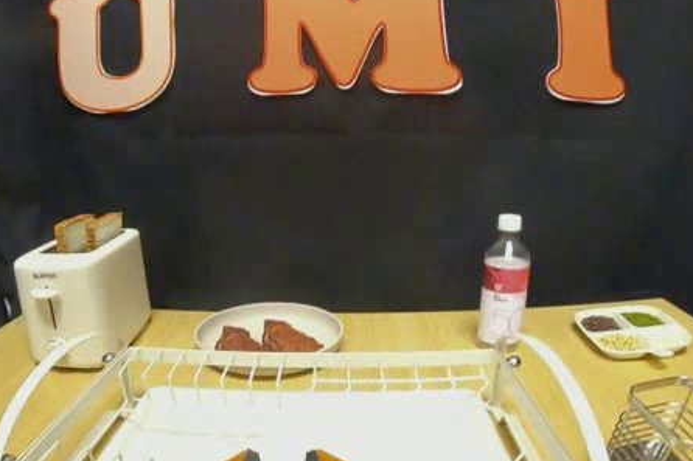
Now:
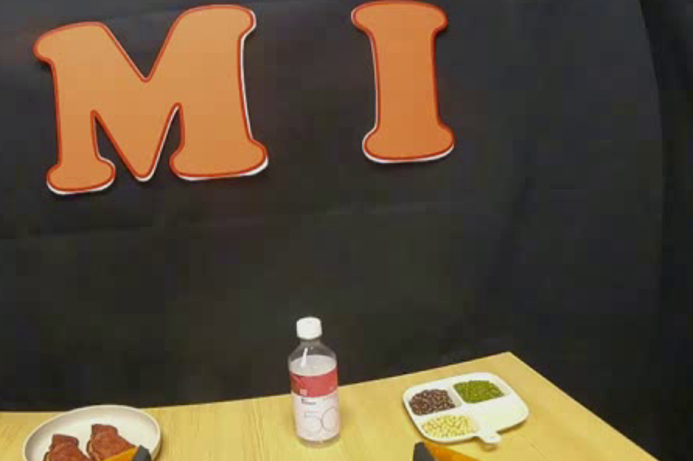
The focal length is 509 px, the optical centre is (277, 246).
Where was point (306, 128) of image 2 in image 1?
[494, 61]
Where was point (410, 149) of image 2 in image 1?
[588, 91]
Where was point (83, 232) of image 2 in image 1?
[275, 134]
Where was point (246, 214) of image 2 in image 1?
[434, 133]
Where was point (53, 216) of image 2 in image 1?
[244, 119]
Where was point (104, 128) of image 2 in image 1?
[311, 38]
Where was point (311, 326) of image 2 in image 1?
[512, 222]
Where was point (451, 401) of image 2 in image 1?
[619, 325]
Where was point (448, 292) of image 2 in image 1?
[611, 231]
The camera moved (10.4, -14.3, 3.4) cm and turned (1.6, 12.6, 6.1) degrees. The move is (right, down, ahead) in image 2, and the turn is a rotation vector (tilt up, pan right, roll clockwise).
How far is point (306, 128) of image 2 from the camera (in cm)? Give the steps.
Match in image 1: (494, 61)
Lens distortion: too large to triangulate
Estimated depth ≈ 71.4 cm
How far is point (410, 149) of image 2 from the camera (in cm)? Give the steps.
Match in image 1: (588, 91)
Lens distortion: too large to triangulate
Estimated depth ≈ 73.2 cm
